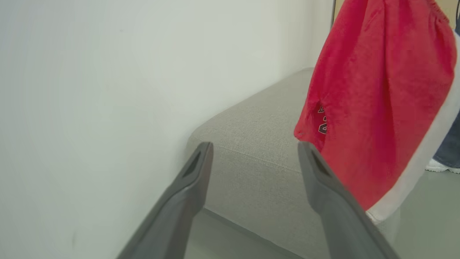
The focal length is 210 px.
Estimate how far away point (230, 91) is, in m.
0.775
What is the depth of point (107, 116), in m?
0.441
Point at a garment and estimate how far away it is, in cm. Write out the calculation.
Pixel: (382, 97)
Edge pixels: (318, 60), (455, 118)
Size in the image = sqrt((455 - 318)^2 + (118 - 60)^2) = 149 px
True size: about 16.5 cm
Depth = focal length * true size / size in the image = 210 * 16.5 / 149 = 23.3 cm
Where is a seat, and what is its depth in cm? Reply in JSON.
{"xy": [260, 119], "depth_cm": 58.9}
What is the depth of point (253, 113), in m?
0.624
